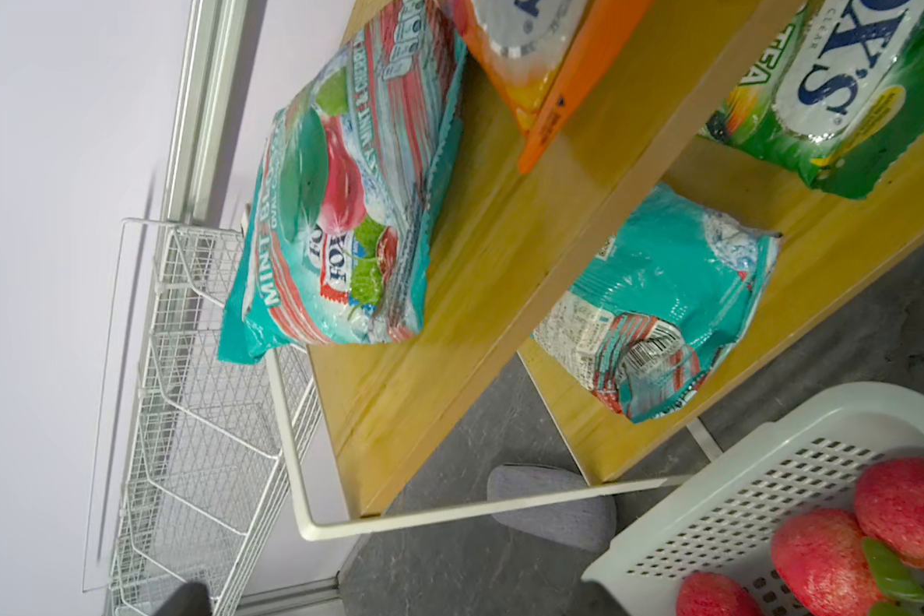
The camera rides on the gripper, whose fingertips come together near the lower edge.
Does the teal snack packet @ 648,323 appear on the left or right relative to the tool tip?
Answer: right
how far ahead of the gripper tips is the food @ 922,508 along its axis
Answer: approx. 13.6 cm
Which way is the food @ 922,508 from the fingertips, left or right, and how far?
Answer: right by 28.1 cm
what depth is the teal snack packet @ 648,323 at
Answer: approx. 28.3 cm
